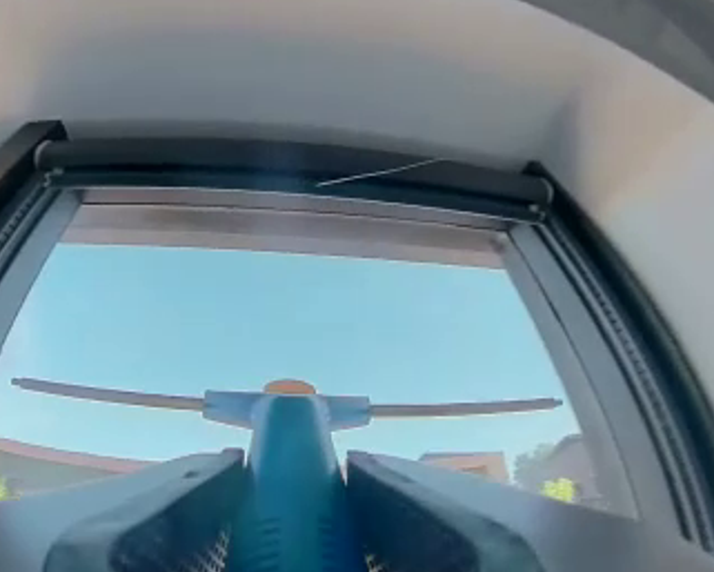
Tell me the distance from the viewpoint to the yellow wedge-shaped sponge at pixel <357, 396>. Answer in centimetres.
I'd need a view that shows the yellow wedge-shaped sponge, and this one doesn't.
I need to know which of the spot at pixel <399, 508> and the squeegee at pixel <290, 412> is farther from the camera.
The farther one is the squeegee at pixel <290, 412>.
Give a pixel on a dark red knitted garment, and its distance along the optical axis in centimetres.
I can't tell, because I don't see any dark red knitted garment.
